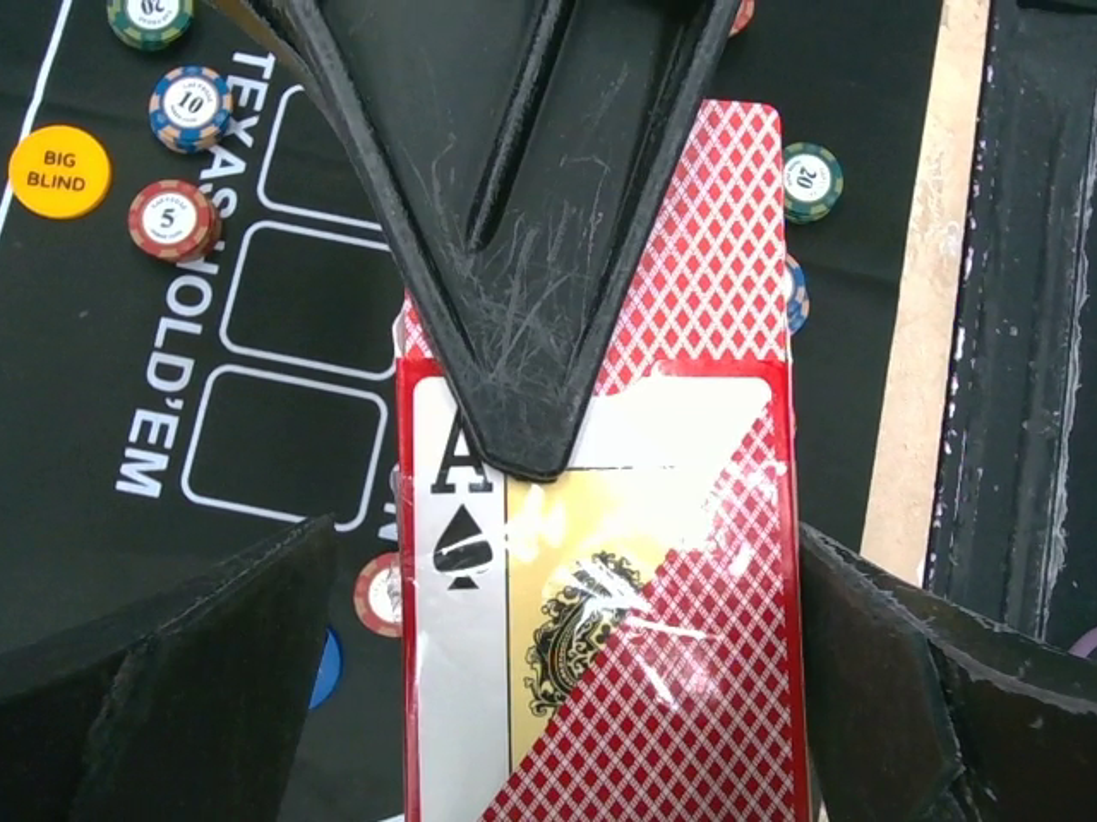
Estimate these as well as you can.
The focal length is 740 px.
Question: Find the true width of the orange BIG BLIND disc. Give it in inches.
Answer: About 2.1 in, judging by the image.

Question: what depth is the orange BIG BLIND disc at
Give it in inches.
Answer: Its depth is about 15.0 in.

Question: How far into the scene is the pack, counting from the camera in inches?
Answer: Somewhere near 4.4 in.

